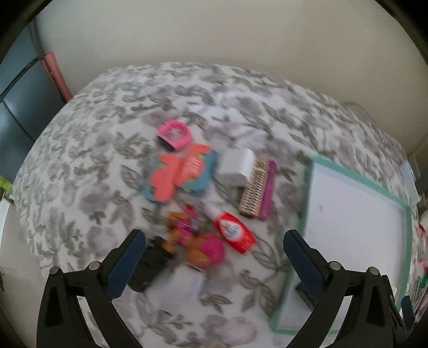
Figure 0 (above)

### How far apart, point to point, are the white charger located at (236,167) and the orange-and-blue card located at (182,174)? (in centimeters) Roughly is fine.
7 cm

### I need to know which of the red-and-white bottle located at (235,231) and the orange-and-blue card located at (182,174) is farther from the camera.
the orange-and-blue card

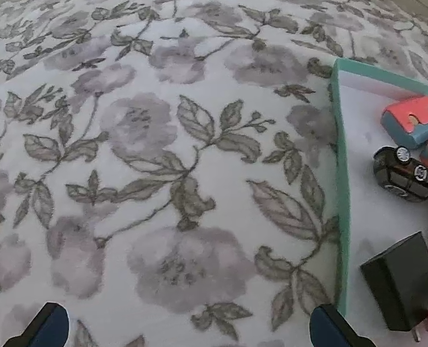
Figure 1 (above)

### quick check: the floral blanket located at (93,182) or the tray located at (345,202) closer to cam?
the tray

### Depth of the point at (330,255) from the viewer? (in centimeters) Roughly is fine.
18 cm

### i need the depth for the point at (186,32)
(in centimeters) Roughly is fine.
30 cm

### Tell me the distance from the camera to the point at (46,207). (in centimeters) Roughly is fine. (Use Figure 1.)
20 cm

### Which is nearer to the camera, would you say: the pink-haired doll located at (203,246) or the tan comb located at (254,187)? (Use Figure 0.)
the pink-haired doll

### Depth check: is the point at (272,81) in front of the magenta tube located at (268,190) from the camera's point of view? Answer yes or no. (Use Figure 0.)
no

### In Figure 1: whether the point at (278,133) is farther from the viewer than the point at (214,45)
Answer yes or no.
no

